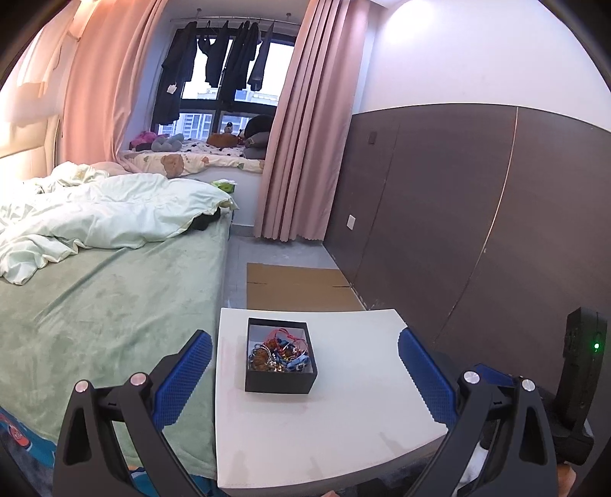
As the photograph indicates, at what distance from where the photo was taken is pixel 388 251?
1201mm

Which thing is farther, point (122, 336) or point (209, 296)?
point (209, 296)

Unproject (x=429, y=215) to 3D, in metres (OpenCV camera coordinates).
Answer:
(0.543, -0.202, 0.915)

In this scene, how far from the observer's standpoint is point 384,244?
48.67 inches

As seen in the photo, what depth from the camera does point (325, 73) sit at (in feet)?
4.360

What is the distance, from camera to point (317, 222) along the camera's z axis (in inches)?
76.30

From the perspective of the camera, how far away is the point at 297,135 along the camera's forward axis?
153.7 centimetres

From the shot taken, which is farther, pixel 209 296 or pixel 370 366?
pixel 209 296

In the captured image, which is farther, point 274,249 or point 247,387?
point 274,249

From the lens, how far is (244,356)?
0.381m

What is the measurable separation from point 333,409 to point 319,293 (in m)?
1.108

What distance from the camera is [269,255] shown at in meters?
1.739

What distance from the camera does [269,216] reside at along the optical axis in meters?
1.799

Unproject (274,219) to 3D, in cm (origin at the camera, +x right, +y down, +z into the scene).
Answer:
(-24.2, -33.3, 180.7)

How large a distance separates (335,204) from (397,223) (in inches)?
33.03

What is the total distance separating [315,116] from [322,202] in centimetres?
69.7

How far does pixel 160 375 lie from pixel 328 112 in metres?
1.877
